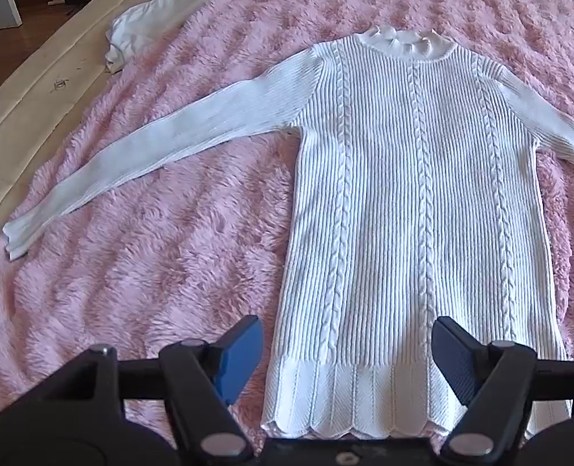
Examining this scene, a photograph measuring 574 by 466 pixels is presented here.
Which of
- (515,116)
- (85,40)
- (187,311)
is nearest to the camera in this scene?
(187,311)

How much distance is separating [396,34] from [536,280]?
18.43 inches

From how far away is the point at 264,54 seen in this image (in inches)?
24.48

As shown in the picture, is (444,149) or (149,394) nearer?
(149,394)

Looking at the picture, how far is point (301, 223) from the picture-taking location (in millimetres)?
454

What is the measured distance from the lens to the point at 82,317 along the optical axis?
16.23 inches

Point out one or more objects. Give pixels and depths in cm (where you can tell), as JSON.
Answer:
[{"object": "pink fluffy blanket", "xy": [156, 260], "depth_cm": 43.7}, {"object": "white cable-knit sweater", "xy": [416, 204]}]

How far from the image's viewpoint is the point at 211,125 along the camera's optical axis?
540mm

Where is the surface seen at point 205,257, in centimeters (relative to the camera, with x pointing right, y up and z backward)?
(-8.5, -2.6, -43.5)

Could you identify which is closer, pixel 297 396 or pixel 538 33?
pixel 297 396

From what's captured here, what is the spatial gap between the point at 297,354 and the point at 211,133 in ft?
0.993

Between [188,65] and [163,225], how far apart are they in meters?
0.286

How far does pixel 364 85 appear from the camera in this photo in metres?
0.575

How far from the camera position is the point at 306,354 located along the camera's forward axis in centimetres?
38.1

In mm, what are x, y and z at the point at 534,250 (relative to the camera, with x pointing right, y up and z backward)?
(274, -21, -413)

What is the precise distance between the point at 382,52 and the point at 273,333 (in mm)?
466

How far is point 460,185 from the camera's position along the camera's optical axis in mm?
473

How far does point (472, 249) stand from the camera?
0.425 m
